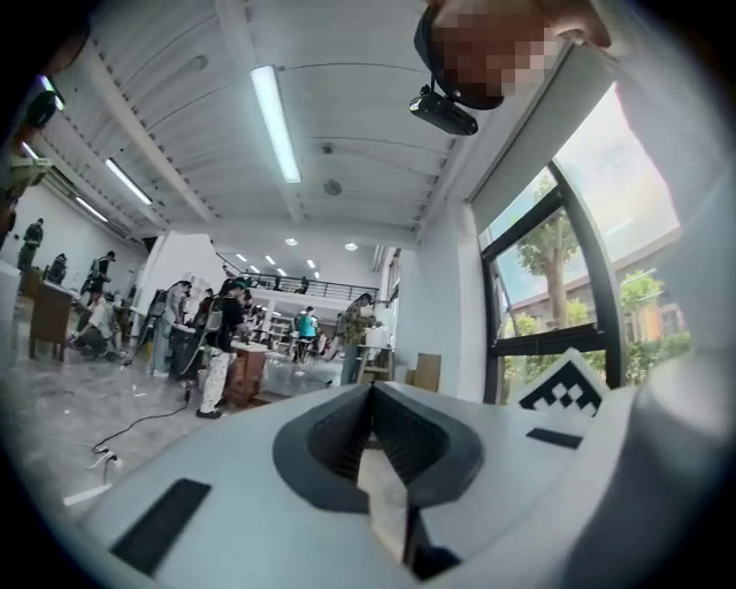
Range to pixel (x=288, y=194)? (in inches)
79.4 inches.

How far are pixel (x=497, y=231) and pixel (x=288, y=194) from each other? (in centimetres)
Somewhere around 249.4 centimetres.

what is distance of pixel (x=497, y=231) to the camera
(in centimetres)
Depth: 135.2 centimetres.

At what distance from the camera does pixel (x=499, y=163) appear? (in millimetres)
Roughly 1086 millimetres.

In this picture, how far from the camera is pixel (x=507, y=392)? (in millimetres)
1044 millimetres or so.

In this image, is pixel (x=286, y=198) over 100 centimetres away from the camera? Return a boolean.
true

